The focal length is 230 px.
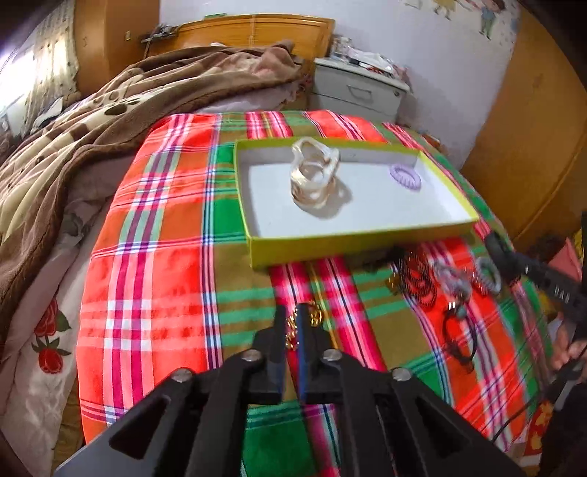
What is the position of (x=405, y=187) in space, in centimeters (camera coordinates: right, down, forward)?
(15.7, -8.9, 27.1)

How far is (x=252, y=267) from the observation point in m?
0.175

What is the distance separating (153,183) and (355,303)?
24.9 centimetres

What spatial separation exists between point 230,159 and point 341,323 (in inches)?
8.94

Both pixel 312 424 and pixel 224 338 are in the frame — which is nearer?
pixel 312 424

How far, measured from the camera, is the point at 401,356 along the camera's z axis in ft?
0.470

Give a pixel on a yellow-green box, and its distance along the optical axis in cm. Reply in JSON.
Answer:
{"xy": [352, 242], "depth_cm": 17.4}

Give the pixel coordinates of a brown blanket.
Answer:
[73, 139]

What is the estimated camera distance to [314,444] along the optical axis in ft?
0.337

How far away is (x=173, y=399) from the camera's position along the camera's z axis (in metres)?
0.051

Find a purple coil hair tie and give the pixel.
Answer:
(405, 176)

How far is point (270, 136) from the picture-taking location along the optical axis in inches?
11.71

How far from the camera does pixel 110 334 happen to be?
0.121 metres

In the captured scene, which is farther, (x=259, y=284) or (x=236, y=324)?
(x=259, y=284)

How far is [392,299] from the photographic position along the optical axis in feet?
0.570

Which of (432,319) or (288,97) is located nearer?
(432,319)

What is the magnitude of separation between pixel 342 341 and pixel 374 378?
88 mm

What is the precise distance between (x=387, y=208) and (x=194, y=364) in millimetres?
239

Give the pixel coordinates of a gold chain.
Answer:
(312, 316)

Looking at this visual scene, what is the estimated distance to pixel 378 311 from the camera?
166 mm

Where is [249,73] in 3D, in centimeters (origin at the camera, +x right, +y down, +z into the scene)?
(-13.1, -57.2, 54.7)
